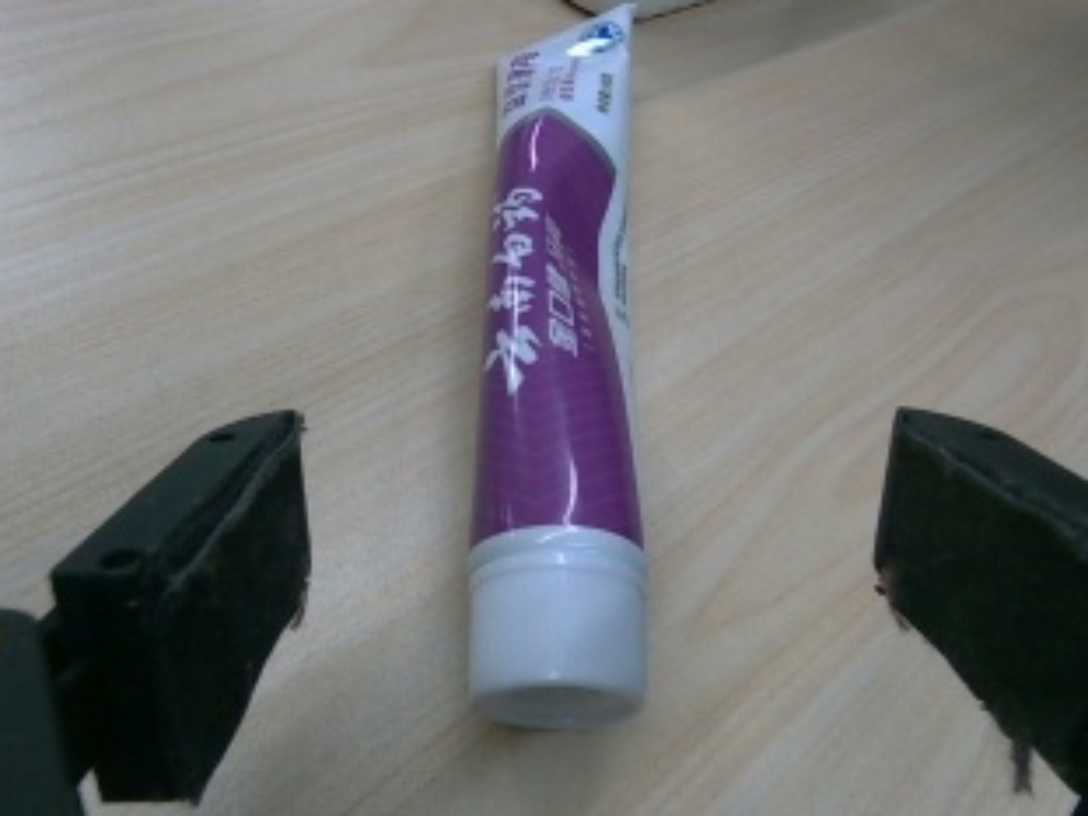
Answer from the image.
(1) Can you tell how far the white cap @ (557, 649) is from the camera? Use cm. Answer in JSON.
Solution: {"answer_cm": 10.9}
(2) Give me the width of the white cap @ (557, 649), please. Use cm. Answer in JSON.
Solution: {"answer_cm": 2.6}
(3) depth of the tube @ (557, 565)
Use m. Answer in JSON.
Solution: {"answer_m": 0.115}
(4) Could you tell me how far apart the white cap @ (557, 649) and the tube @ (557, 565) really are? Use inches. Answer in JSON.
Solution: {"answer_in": 0.5}
